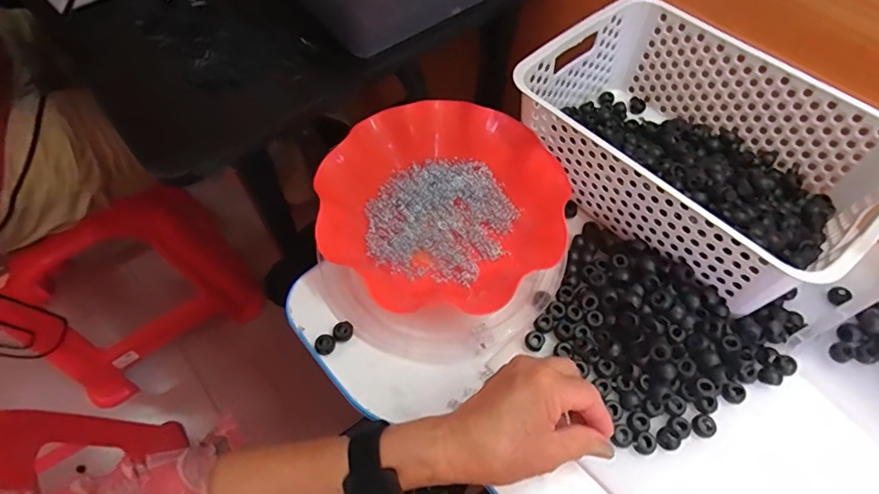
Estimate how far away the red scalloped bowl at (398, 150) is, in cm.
47.4
